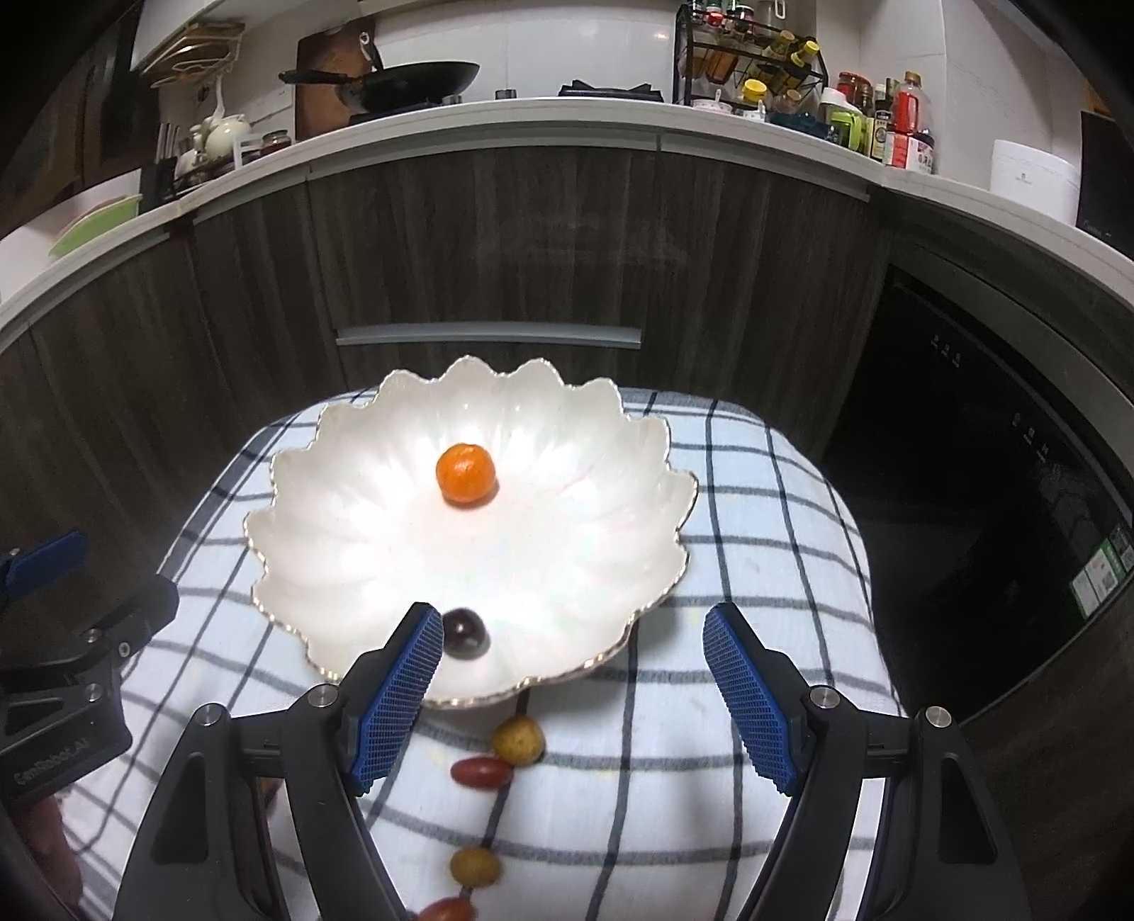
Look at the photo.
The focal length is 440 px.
Looking at the picture, what's the actual width of the small orange fruit @ column 466, row 471 (metres)? Roughly is fine. Reply in plain English.
Answer:
About 0.04 meters, judging by the image.
distance from the small orange fruit @ column 466, row 471 to the white scalloped bowl @ column 573, row 548 (metres)? Roughly is fine. Reply in plain English.
Answer:
0.09 meters or so.
